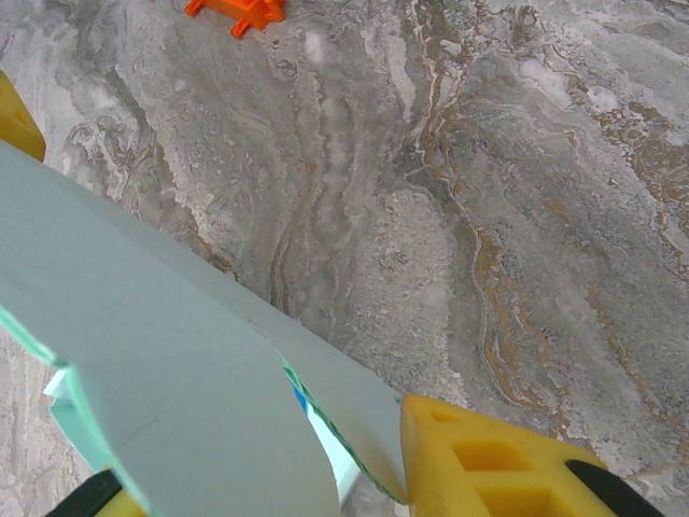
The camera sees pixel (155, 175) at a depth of 306 millimetres.
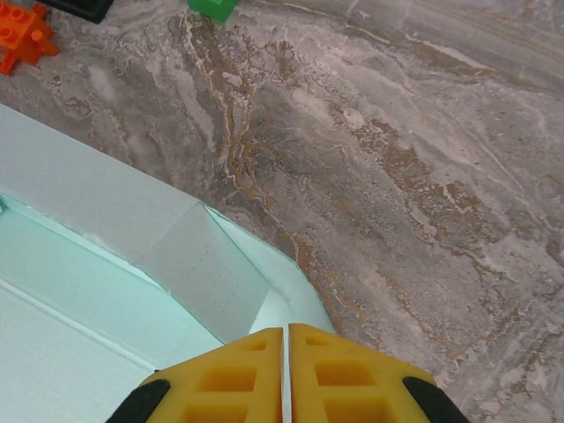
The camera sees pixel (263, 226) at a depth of 231 millimetres.
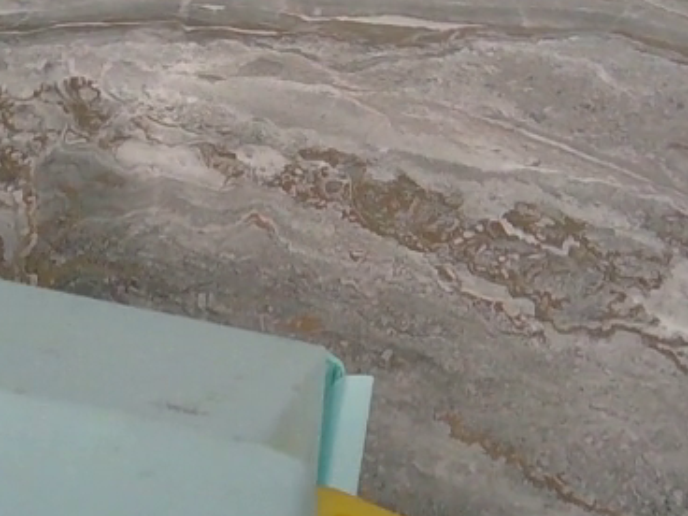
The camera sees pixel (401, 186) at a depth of 238 millimetres.
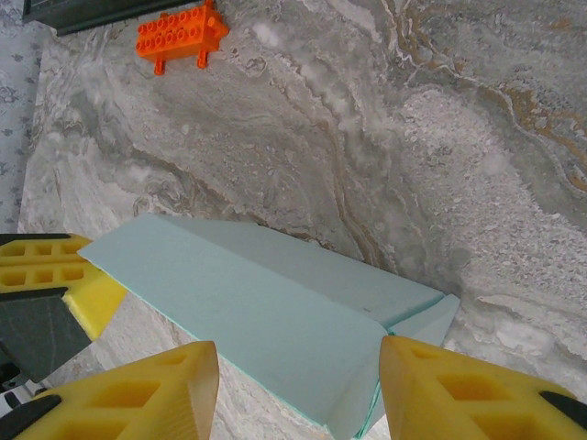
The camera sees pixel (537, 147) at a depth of 184 millimetres.
